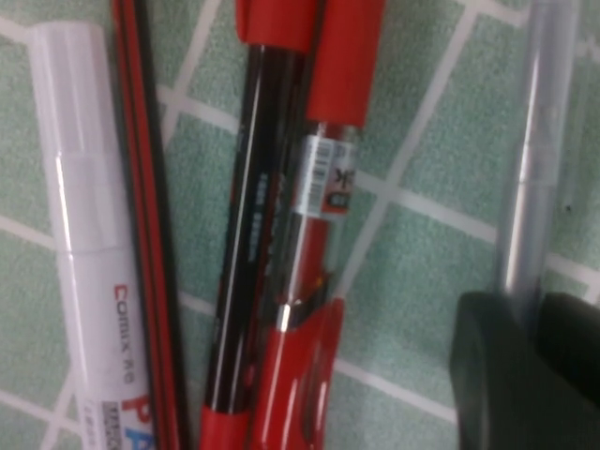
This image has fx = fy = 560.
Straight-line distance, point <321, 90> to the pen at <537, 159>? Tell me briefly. Straight line: 4.6 cm.
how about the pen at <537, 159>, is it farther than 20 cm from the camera No.
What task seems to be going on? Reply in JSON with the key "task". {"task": "picking up or placing writing tools"}
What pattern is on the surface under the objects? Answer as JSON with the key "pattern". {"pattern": "pale crossing lines forming a grid"}
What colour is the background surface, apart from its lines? The surface is a muted green.
